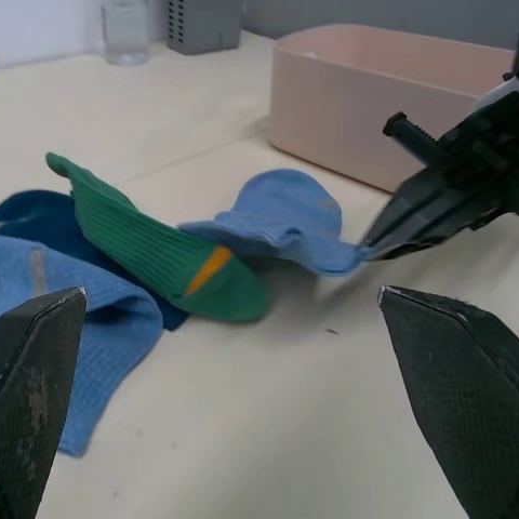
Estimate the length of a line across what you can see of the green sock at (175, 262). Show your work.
Actual size ≈ 13.5 cm
Endpoints: (76, 207), (264, 312)
Size in the image = √((264 - 76)² + (312 - 207)²) = 215 px
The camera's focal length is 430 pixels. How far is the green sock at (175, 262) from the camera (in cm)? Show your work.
Distance from the camera = focal length · actual size / size in the image = 430 · 13.5 / 215 = 27.0 cm
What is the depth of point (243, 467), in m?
0.191
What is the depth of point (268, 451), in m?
0.197
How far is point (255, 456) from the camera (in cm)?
19.5
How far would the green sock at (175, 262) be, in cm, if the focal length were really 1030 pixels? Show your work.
Distance from the camera = focal length · actual size / size in the image = 1030 · 13.5 / 215 = 64.7 cm
